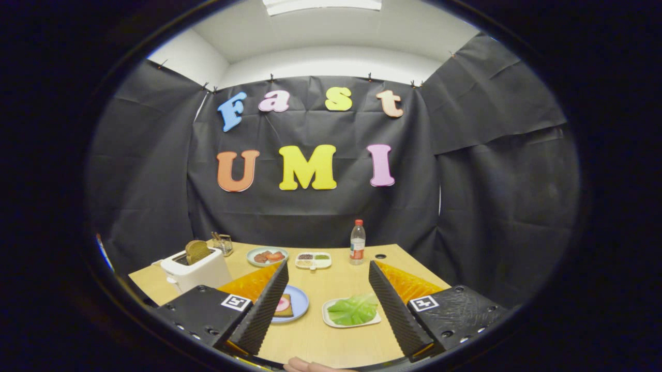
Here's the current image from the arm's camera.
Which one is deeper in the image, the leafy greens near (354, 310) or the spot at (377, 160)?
the spot at (377, 160)
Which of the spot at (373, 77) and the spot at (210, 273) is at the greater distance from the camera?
the spot at (373, 77)
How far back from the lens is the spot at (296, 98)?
roughly 100 cm
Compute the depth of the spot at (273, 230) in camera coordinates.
roughly 96 cm
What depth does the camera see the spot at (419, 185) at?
roughly 100 cm
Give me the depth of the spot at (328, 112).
roughly 102 cm
